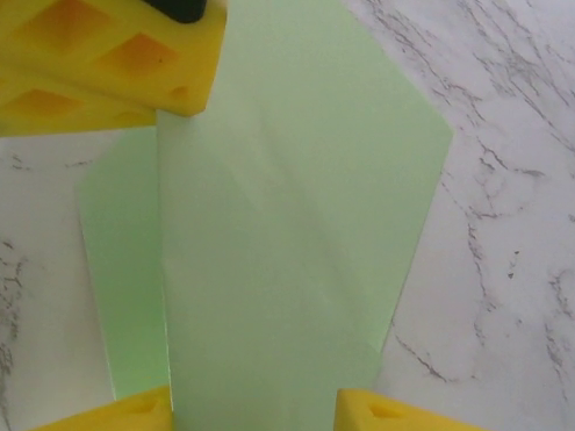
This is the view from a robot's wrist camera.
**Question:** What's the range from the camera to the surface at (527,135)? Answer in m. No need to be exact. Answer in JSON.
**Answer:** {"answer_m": 0.20}

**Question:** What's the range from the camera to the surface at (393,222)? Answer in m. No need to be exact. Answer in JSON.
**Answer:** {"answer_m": 0.15}

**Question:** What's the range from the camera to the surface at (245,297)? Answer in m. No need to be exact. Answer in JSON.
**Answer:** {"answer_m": 0.12}

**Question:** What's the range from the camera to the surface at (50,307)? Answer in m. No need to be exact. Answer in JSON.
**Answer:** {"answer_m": 0.11}

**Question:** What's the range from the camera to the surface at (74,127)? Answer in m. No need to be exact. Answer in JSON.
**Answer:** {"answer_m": 0.08}

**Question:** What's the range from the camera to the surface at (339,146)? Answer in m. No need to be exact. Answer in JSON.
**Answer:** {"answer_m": 0.16}

